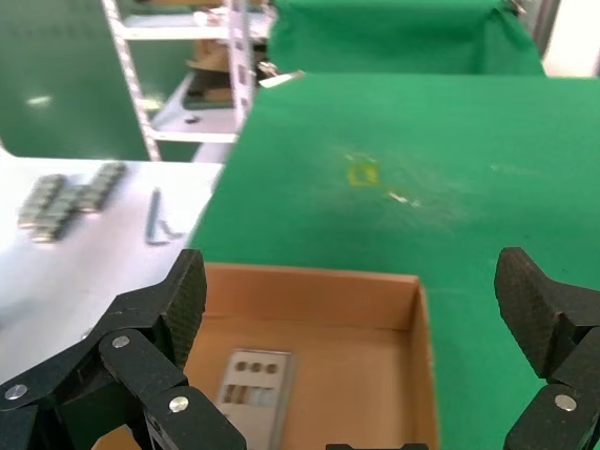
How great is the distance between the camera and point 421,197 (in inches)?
18.09

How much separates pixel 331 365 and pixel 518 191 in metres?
0.270

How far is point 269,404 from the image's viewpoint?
318 mm

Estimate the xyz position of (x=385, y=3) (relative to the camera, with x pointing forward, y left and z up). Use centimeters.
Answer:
(108.1, -20.3, 52.4)

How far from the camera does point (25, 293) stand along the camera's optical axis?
545 millimetres

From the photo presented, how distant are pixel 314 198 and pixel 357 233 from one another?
66 millimetres

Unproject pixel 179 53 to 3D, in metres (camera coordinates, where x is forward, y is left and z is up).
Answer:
(2.152, 0.558, 0.798)

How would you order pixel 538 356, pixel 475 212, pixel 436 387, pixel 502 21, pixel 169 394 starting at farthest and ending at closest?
pixel 502 21 → pixel 475 212 → pixel 436 387 → pixel 538 356 → pixel 169 394

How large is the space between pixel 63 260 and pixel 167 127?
99.4cm

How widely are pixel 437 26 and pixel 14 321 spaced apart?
1.067 meters

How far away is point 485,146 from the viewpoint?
1.704 ft

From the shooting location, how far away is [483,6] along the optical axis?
1077 mm

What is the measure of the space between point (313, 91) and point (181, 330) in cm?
56.3

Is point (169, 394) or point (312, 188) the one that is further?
point (312, 188)

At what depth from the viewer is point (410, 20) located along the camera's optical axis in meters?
1.105

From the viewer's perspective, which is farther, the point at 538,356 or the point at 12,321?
the point at 12,321

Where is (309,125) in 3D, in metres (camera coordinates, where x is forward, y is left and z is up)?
(0.572, -0.013, 0.124)

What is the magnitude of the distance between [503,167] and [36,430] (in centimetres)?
49.4

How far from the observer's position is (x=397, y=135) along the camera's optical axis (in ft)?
1.807

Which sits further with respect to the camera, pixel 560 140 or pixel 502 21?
pixel 502 21

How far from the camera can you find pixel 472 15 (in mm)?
1091

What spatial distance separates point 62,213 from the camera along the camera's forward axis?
0.647 metres

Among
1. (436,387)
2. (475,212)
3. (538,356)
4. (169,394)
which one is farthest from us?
(475,212)
